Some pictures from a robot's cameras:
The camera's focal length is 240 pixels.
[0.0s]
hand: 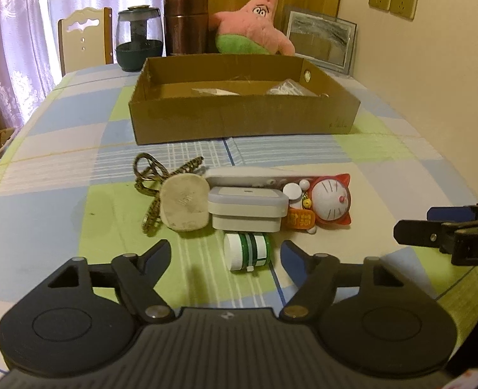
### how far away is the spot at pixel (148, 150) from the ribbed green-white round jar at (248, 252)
19.5 cm.

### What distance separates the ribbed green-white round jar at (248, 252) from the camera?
17.8 cm.

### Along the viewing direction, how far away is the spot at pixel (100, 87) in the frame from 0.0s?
41.7 cm.

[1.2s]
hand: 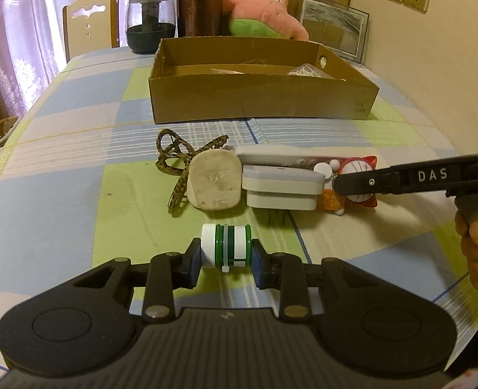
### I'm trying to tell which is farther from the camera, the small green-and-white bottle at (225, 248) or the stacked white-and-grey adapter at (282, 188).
The stacked white-and-grey adapter.

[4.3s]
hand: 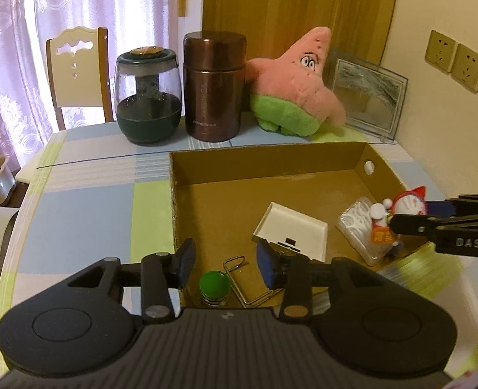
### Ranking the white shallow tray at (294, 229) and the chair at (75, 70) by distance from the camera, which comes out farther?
The chair.

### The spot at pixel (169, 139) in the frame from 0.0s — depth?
29.8 cm.

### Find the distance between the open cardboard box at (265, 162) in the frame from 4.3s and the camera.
35.2 cm.

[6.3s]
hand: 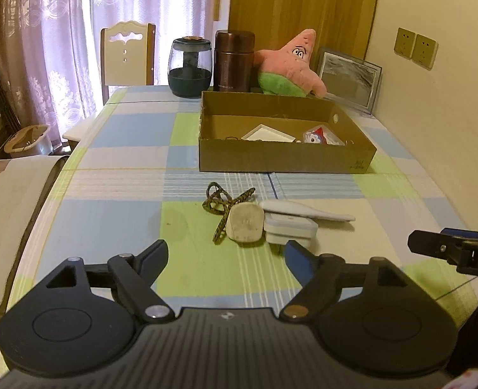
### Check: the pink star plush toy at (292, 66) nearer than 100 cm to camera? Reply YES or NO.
YES.

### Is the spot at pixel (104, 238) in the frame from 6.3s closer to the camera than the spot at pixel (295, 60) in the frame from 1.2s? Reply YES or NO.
YES.

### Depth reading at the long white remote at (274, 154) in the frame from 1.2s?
21.1 cm.

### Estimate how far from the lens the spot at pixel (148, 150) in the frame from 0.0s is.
28.9 cm.

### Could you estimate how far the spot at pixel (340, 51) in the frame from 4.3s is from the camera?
45.4 cm.

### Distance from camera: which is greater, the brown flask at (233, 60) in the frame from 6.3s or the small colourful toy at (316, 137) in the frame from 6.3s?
The brown flask.

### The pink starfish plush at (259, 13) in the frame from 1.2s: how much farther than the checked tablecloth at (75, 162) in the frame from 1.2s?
20.9 cm.

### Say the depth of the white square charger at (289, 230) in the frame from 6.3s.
26.4 cm.

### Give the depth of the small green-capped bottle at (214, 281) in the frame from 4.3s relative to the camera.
21.8 cm.

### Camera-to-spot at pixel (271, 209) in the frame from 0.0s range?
17.7 cm.

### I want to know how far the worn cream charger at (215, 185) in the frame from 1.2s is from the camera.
18.9 cm.

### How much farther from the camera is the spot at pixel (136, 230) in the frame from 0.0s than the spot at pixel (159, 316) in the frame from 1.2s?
15.0 cm.

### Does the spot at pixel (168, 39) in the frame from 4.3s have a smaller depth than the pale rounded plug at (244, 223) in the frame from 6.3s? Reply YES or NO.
NO.

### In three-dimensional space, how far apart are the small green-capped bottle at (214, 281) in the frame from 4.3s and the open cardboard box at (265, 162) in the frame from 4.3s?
19.9 cm.

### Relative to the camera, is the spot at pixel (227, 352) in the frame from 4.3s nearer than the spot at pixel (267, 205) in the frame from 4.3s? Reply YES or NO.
YES.

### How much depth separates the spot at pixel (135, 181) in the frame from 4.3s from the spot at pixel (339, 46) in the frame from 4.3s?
11.3 cm.

